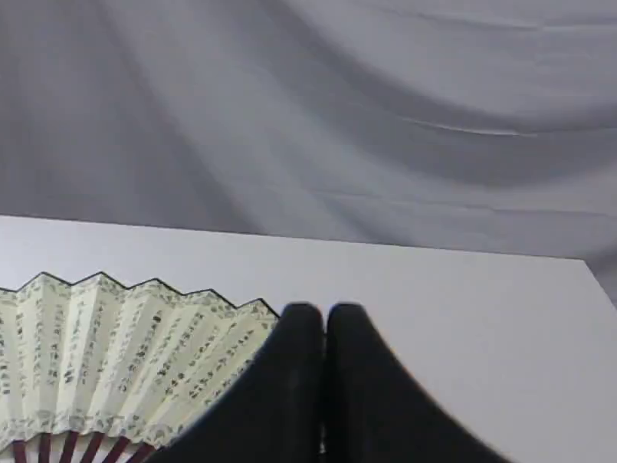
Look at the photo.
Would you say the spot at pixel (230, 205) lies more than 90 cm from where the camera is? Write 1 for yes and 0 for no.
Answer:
1
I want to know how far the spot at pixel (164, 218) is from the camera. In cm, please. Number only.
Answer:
164.5
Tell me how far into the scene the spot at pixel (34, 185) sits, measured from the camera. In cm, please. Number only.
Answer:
162.5
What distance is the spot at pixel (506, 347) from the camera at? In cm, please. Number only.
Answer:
68.6
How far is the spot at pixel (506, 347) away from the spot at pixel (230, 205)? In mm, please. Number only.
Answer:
1041
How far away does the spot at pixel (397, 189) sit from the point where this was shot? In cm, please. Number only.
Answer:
166.1
